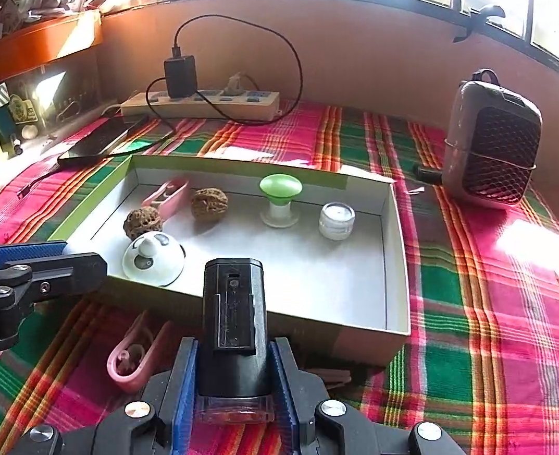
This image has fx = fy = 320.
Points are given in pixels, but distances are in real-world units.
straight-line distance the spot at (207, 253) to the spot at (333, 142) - 24.7 centimetres
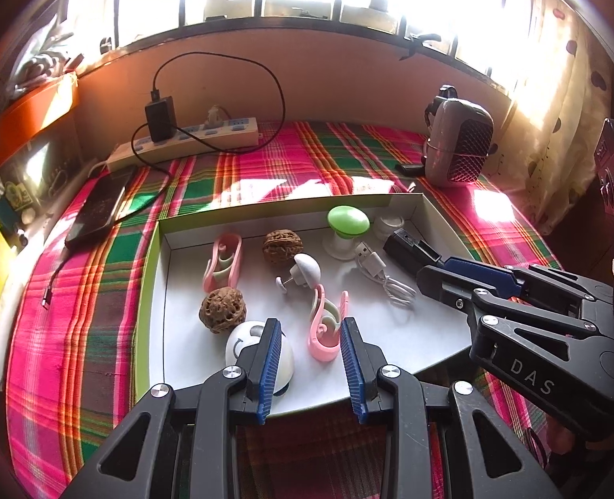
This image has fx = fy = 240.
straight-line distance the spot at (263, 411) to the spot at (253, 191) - 22.5 centimetres
